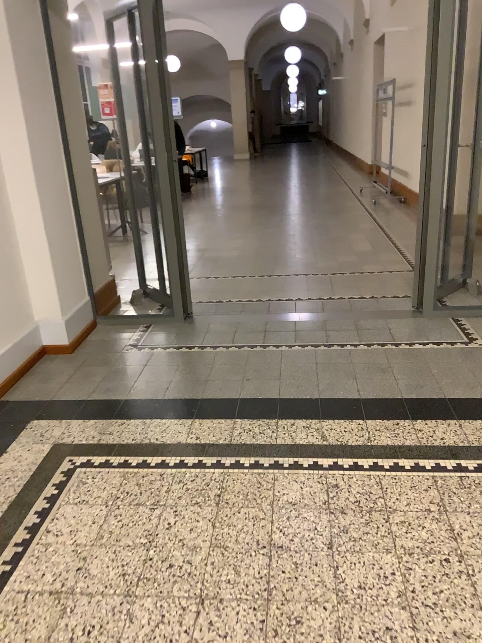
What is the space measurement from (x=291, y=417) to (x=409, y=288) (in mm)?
2055

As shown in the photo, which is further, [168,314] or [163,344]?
[168,314]

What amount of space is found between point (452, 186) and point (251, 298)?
5.44 feet

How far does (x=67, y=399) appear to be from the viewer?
9.22 ft

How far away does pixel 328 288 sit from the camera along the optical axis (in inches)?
169

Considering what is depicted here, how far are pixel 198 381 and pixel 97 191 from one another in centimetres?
199

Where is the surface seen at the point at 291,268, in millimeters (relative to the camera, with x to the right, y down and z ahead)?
(463, -412, 4820)

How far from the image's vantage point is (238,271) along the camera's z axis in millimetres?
4836

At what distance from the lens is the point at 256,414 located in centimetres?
255

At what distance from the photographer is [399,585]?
62.3 inches

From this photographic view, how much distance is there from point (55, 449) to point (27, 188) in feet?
5.15

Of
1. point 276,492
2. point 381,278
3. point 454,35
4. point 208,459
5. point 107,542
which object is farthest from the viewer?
point 381,278

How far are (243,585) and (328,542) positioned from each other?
323 mm

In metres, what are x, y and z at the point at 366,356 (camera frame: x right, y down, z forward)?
(0.73, 0.24, 3.09)

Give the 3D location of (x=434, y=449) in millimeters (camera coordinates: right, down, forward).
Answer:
(800, 556, 2197)

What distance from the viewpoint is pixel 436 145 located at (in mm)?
3646

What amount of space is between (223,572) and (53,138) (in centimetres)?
271

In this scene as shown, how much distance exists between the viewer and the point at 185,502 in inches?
78.3

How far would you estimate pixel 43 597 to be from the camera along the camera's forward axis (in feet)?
5.30

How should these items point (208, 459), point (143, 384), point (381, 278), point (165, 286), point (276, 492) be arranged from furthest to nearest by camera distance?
point (381, 278)
point (165, 286)
point (143, 384)
point (208, 459)
point (276, 492)

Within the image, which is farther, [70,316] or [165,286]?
[165,286]

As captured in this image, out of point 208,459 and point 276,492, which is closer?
point 276,492

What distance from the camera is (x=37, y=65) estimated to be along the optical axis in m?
3.15
